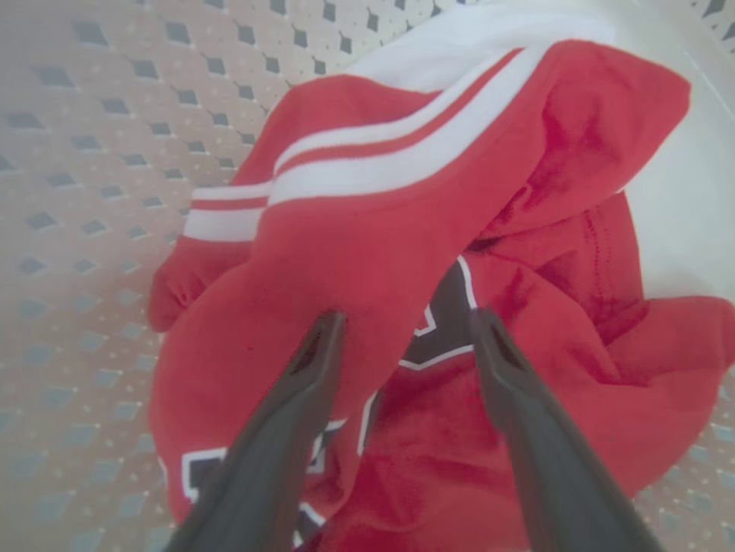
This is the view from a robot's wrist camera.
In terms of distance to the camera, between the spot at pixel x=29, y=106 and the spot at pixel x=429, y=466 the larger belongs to the spot at pixel x=429, y=466.
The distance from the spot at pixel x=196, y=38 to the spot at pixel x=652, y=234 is 7 inches.
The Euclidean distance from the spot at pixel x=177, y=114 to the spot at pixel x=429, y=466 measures 6 inches.
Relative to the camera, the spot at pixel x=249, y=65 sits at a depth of 6 inches.
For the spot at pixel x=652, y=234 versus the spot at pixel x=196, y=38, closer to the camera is the spot at pixel x=196, y=38.
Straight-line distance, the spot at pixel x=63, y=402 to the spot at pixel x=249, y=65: 5 inches.
